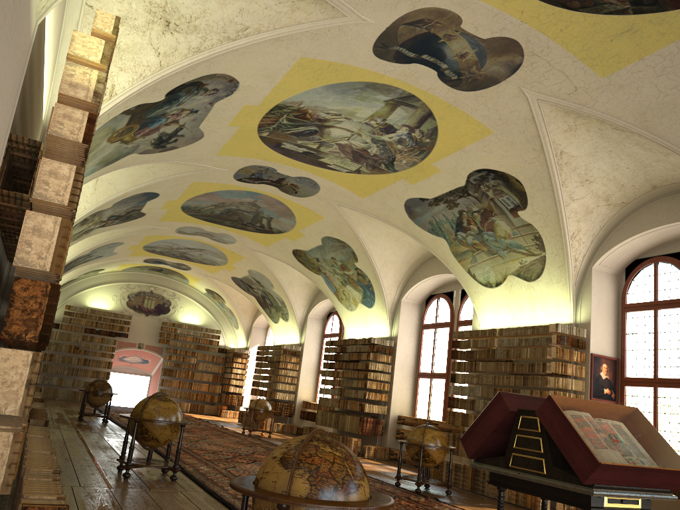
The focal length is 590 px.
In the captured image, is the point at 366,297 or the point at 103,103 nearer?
the point at 103,103

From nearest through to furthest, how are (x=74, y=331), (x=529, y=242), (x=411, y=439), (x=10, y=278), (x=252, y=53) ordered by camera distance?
(x=10, y=278)
(x=252, y=53)
(x=411, y=439)
(x=529, y=242)
(x=74, y=331)

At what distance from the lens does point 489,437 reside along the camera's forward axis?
6.23 metres

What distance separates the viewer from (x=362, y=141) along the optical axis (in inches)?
531

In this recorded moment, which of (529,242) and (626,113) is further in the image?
(529,242)

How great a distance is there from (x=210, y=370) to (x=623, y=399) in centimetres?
2520

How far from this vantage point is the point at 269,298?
2838 centimetres

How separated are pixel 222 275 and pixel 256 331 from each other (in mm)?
5567

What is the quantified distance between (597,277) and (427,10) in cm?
758

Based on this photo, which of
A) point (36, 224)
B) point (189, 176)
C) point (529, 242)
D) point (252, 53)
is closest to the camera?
point (36, 224)

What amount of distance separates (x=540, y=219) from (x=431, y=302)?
749cm

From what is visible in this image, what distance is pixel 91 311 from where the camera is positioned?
103 ft

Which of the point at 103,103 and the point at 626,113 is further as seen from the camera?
the point at 626,113

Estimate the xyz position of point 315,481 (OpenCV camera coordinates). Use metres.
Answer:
(-0.18, 1.52, 4.19)

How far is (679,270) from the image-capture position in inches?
485

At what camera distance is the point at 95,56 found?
5148mm

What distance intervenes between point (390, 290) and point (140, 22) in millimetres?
13271

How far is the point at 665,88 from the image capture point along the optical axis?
360 inches

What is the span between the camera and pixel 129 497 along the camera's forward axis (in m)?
8.27

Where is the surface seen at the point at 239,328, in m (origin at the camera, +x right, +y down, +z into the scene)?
(-5.91, 3.62, 34.56)

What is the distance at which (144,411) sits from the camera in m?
10.1

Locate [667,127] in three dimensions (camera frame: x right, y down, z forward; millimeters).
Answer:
(5384, -2293, 9673)

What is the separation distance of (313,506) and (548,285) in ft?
36.5
